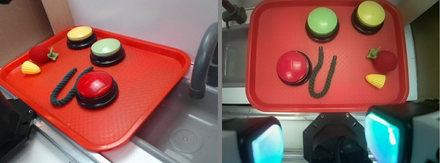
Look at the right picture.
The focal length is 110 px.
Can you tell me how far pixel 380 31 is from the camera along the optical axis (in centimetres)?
29.8

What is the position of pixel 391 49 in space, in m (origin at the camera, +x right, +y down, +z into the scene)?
(0.178, -0.091, 0.297)

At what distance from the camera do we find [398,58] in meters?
0.292

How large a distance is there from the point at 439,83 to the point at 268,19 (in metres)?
0.464

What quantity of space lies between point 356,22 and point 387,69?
0.460 feet

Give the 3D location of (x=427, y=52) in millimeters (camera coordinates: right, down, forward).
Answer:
(262, -79, 264)

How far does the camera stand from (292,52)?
0.844 feet

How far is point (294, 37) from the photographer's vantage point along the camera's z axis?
291 mm

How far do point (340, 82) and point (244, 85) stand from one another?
25.2 centimetres

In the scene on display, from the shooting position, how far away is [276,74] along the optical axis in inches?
11.21

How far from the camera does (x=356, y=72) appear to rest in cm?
28.9

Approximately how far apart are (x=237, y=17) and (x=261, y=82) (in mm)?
193

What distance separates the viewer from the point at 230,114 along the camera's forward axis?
0.911 ft

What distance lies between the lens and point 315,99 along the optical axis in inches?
11.16

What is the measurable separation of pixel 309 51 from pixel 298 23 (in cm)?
8.4

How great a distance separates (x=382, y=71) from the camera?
29.1cm

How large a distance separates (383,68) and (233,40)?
40.5 cm

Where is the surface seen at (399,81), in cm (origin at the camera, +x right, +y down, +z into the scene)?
(19.7, -0.6, 29.2)
